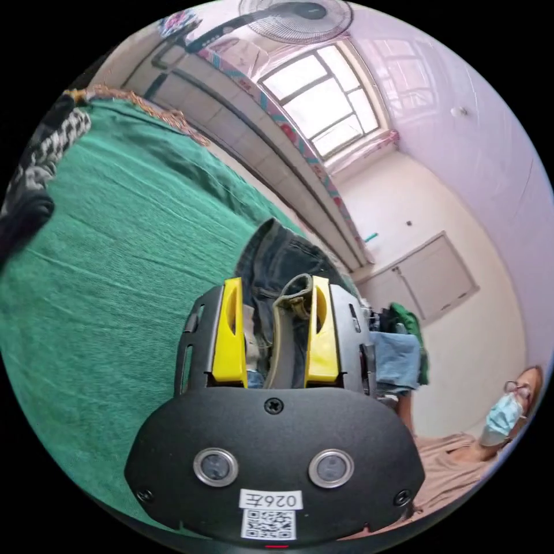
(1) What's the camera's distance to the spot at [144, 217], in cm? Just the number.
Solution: 23.5
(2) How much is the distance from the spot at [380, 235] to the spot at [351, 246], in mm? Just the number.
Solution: 1474
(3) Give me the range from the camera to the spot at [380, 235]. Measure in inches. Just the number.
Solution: 159.7
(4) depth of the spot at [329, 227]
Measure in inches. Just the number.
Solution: 110.7
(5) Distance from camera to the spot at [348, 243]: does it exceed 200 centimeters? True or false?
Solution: True
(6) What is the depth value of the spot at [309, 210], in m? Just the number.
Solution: 2.408
